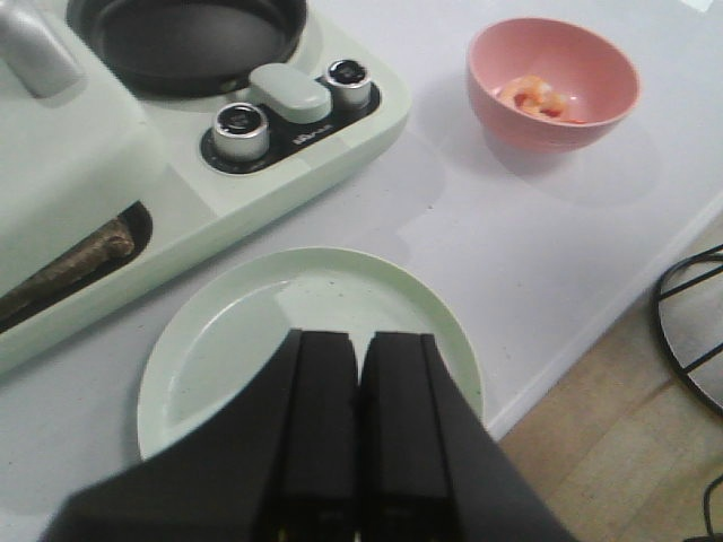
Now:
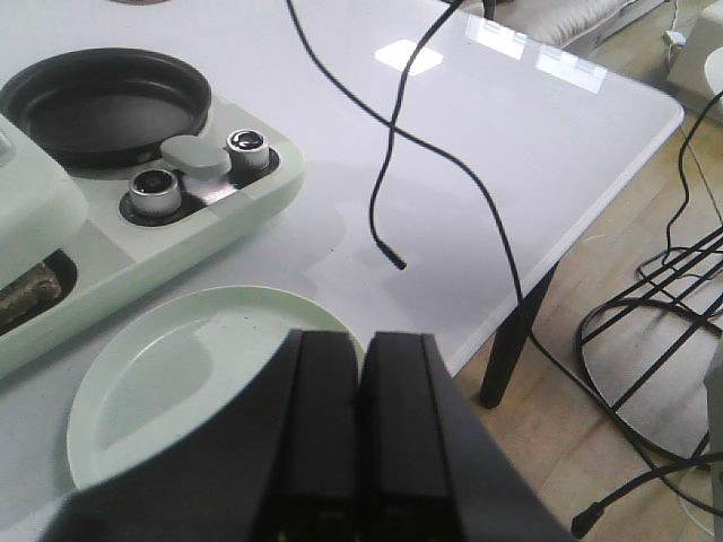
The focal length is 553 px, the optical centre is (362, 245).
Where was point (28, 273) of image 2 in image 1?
[100, 229]
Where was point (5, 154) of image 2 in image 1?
[74, 84]
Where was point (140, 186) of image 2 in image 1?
[225, 125]
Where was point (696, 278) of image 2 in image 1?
out of view
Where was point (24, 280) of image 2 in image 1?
[95, 236]
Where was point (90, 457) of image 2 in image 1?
[161, 431]
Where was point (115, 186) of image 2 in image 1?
[197, 120]
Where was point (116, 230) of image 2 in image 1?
[197, 176]
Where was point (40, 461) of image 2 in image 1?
[109, 429]
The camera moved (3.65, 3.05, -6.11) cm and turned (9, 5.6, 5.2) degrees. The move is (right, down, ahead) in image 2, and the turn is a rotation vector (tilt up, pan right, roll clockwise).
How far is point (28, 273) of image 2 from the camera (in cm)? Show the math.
Same point in image 1: (100, 229)
Lens distortion: small
Corrected for the turn = (100, 229) rotated by (-9, -5.6, -5.2) degrees = (30, 346)
Shift in y = 346 - 273 = 73 px
Pixels from centre = 346 - 245 = 101 px
Depth = (focal length * move down - pixels from centre * move ahead) / shift = (553 * 3.05 - 101 * (-6.11)) / 73 = (1686.65 - (-617.11)) / 73 = 2303.76 / 73 = 31.6 cm
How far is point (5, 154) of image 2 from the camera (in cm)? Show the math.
Same point in image 1: (74, 84)
Lens distortion: small
Corrected for the turn = (74, 84) rotated by (-9, -5.6, -5.2) degrees = (1, 198)
Shift in y = 198 - 154 = 44 px
Pixels from centre = 198 - 245 = -47 px
Depth = (focal length * move down - pixels from centre * move ahead) / shift = (553 * 3.05 - (-47) * (-6.11)) / 44 = (1686.65 - 287.17) / 44 = 1399.48 / 44 = 31.8 cm
